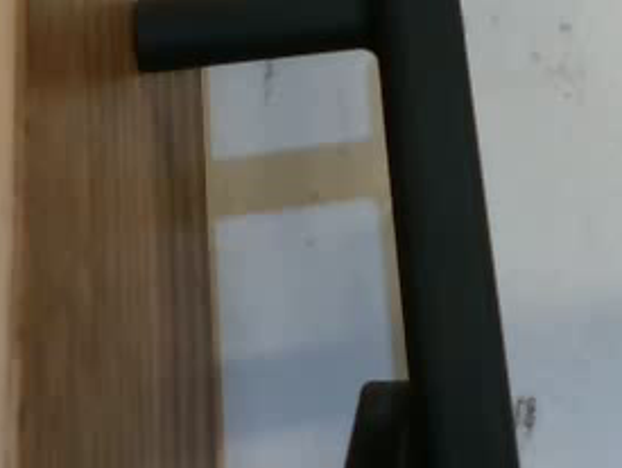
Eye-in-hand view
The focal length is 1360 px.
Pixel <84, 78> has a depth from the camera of 190 millimetres.
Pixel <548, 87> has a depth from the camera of 292 millimetres.
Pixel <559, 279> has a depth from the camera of 275 millimetres.
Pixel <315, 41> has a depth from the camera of 225 millimetres.
